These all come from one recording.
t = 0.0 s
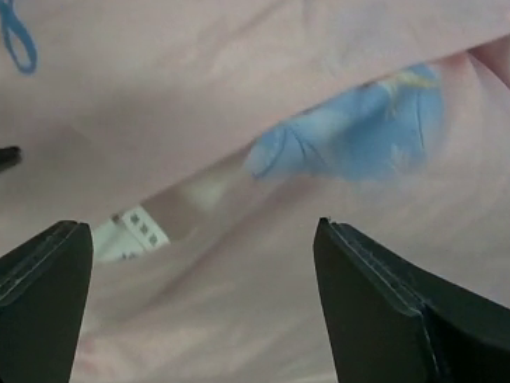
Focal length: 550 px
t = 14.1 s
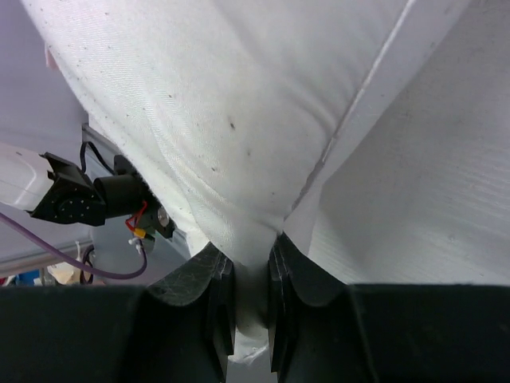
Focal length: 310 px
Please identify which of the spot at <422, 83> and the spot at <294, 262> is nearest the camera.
the spot at <294, 262>
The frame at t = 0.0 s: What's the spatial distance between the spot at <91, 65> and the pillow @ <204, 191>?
7.0 centimeters
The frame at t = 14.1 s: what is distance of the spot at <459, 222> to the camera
18.0 centimeters
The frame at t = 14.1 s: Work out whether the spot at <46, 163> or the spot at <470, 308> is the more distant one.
the spot at <46, 163>
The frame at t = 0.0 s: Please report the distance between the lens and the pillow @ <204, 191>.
21.6 centimeters
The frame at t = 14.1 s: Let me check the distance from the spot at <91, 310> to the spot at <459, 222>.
20.3 centimeters
